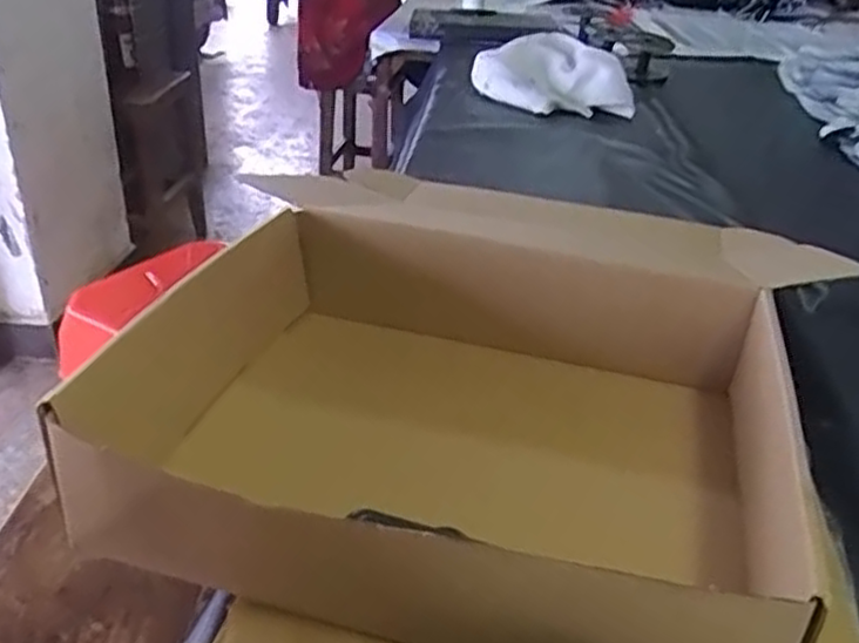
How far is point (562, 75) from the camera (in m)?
1.159
